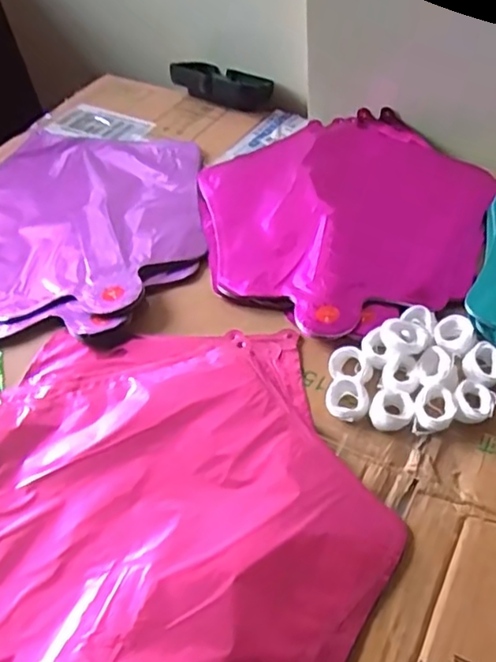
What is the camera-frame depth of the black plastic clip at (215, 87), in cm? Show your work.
Edge pixels: (169, 70), (271, 98)
Real size across the line of sight ~ 10.8 cm
Apparent size = sqrt((271 - 169)**2 + (98 - 70)**2) = 106 px
Focal length ~ 590 px
Depth = focal length * real size / apparent size = 590 * 10.8 / 106 = 60.1 cm
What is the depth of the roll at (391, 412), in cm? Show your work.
Edge pixels: (368, 412), (414, 411)
Real size across the line of sight ~ 2.7 cm
Apparent size = sqrt((414 - 368)**2 + (412 - 411)**2) = 46 px
Depth = focal length * real size / apparent size = 590 * 2.7 / 46 = 34.6 cm
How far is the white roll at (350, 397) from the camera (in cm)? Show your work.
Edge pixels: (347, 377), (347, 422)
Real size across the line of sight ~ 2.7 cm
Apparent size = 422 - 377 = 45 px
Depth = focal length * real size / apparent size = 590 * 2.7 / 45 = 35.4 cm
